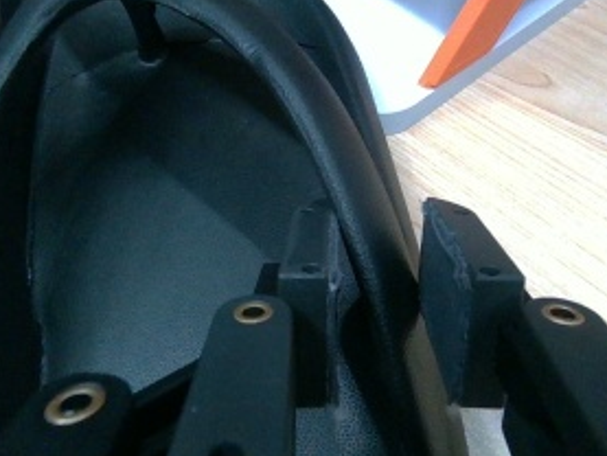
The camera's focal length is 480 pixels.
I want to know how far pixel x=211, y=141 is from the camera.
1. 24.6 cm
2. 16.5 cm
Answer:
2.
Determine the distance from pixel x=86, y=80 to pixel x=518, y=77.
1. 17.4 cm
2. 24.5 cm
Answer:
1.
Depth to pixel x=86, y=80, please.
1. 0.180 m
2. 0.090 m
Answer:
1.
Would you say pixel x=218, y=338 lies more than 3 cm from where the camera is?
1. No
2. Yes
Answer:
2.
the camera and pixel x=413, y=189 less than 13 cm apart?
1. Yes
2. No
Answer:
2.
